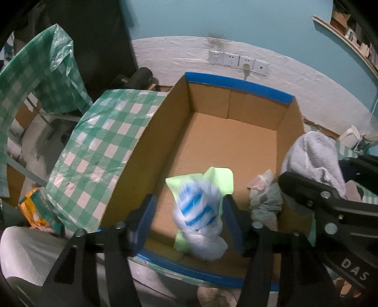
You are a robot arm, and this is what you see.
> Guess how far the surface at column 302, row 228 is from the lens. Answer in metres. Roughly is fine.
0.11m
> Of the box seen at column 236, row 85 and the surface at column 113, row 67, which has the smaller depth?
the box seen at column 236, row 85
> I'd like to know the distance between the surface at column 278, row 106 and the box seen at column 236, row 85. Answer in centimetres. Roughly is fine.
9cm
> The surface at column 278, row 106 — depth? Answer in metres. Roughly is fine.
0.24m
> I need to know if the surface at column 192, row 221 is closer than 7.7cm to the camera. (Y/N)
N
